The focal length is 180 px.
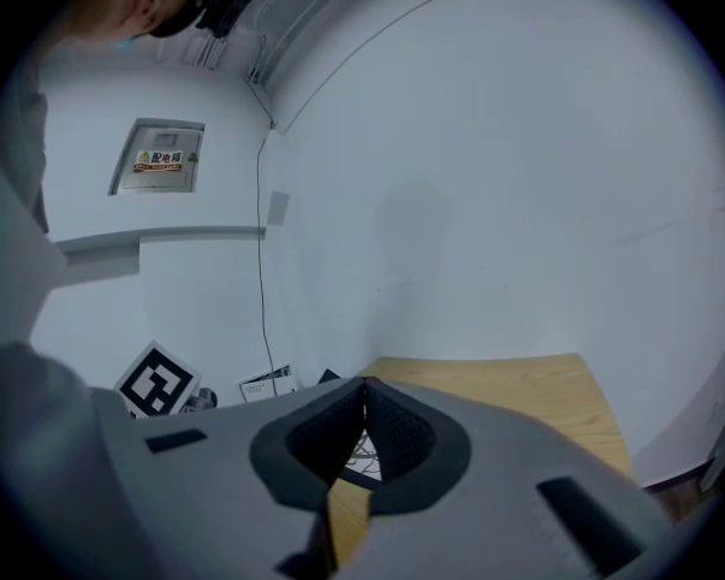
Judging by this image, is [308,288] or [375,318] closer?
[375,318]

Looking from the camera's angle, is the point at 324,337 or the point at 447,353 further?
the point at 324,337

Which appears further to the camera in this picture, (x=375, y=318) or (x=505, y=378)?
(x=375, y=318)

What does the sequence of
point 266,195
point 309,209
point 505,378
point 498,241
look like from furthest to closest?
point 266,195, point 309,209, point 498,241, point 505,378

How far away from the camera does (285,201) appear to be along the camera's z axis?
933mm

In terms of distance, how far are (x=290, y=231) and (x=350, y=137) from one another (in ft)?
1.869

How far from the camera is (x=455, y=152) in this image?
0.375m

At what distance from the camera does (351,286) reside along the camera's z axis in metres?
0.687

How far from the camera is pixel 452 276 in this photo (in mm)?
441

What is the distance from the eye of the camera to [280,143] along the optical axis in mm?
914

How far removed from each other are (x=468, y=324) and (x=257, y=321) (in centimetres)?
94.3

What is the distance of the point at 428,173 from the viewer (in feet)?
1.425

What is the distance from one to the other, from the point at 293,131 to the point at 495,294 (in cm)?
129.8

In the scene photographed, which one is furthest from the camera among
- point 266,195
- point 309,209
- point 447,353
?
point 266,195

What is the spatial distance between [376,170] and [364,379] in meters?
0.631

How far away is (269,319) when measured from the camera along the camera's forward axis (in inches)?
36.29

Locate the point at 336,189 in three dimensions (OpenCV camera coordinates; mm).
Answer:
(-108, -406, 676)

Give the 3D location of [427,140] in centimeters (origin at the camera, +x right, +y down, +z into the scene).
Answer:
(18.4, -42.8, 41.3)

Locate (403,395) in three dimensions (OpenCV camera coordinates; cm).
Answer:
(2.1, 5.4, 8.5)

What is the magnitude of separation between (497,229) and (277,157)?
1.201 metres

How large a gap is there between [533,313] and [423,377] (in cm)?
30.6

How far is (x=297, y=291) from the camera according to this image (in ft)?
3.119

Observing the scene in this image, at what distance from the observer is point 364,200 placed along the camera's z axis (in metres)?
0.590
